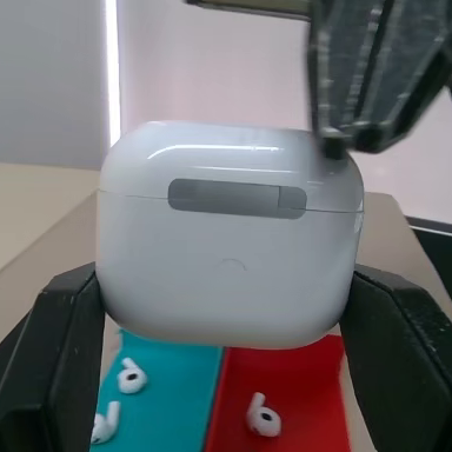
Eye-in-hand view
How wide does the white case measure, in millimetres? Digits only.

48

